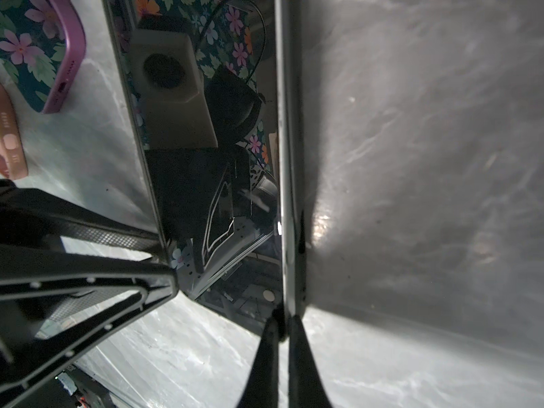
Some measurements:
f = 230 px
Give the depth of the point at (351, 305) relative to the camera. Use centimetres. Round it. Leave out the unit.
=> 8
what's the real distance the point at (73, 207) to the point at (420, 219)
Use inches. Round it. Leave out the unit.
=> 7
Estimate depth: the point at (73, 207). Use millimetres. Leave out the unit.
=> 142
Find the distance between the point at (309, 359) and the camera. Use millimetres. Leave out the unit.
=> 72
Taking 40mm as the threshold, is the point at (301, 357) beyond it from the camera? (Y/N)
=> Y
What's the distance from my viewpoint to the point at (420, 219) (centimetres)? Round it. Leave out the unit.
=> 6
